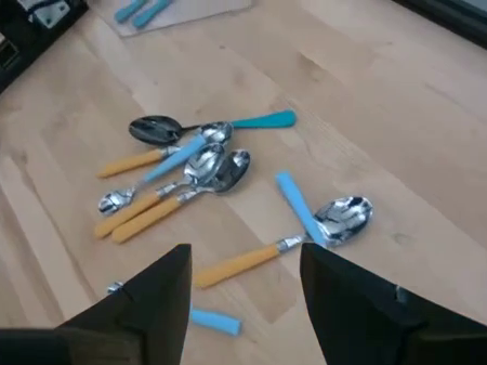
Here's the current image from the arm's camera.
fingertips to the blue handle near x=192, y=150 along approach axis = 31.0 centimeters
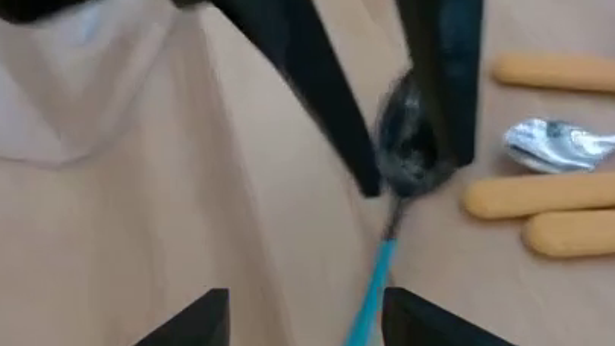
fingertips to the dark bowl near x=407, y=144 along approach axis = 11.3 centimeters
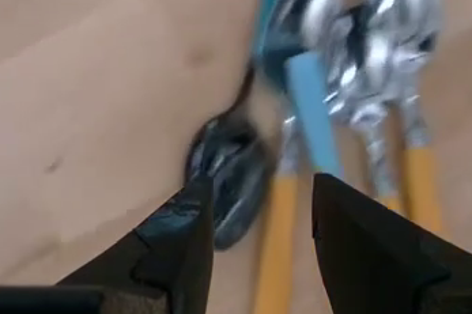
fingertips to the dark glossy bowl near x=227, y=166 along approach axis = 9.2 centimeters
